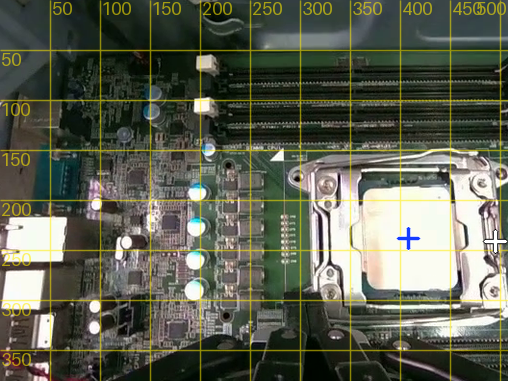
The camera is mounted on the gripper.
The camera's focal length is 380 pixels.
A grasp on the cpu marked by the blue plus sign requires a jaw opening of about 0.040 m.
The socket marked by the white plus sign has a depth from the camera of 0.165 m.
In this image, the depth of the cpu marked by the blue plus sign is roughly 0.163 m.
